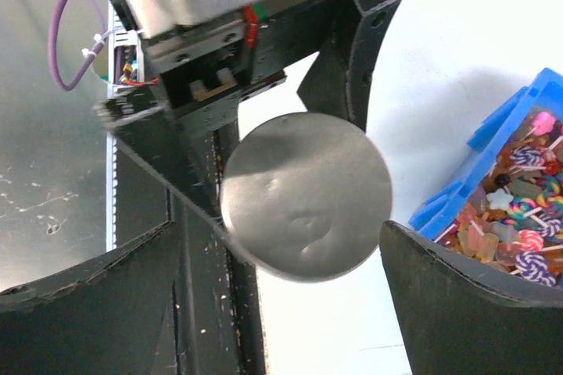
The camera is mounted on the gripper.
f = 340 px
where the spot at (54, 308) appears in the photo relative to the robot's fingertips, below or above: below
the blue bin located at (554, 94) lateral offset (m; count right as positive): +0.28
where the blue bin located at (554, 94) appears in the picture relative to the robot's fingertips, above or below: above
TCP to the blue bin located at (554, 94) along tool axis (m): 0.20
